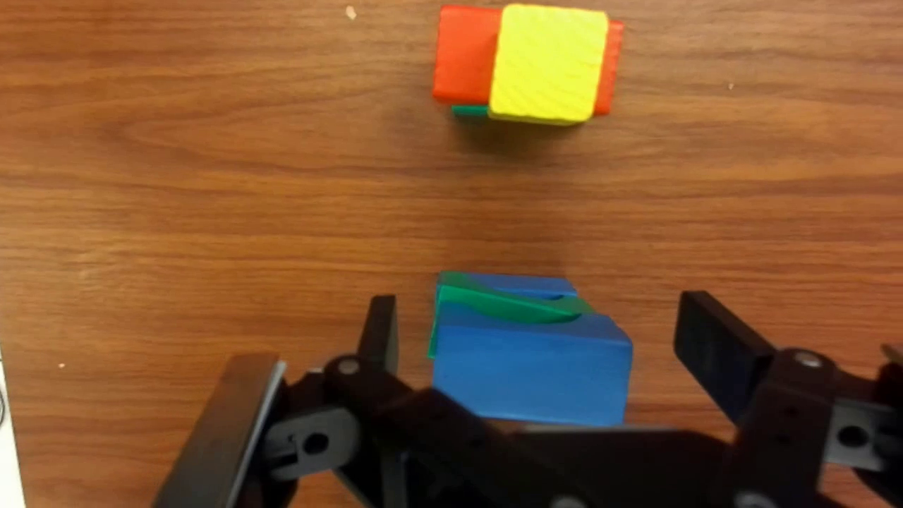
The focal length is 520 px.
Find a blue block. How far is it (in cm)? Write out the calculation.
Location: (534, 372)
Edge pixels: (435, 357), (628, 372)
Apparent size = sqrt((628 - 435)**2 + (372 - 357)**2) = 194 px
Real size ~ 5.7 cm
Depth = focal length * real size / apparent size = 520 * 5.7 / 194 = 15.3 cm
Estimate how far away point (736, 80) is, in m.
0.220
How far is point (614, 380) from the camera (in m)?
0.152
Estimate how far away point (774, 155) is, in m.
0.225
